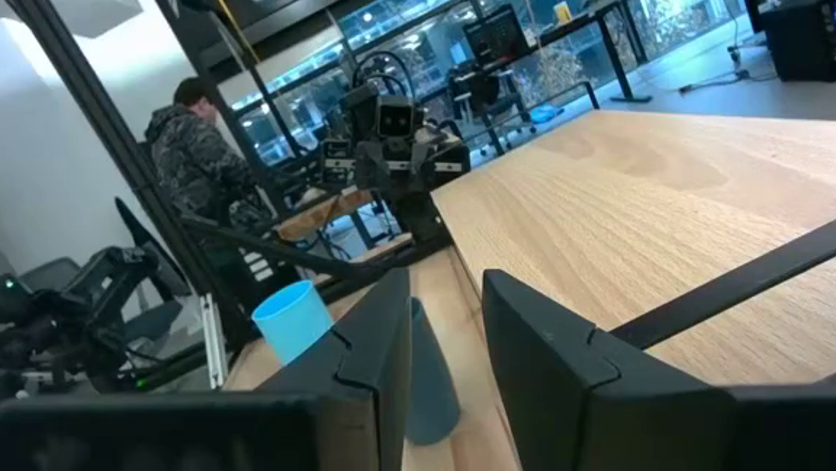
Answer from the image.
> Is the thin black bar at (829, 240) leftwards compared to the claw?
No
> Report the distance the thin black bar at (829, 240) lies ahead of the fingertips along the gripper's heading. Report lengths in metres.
0.051 metres along the approach axis.
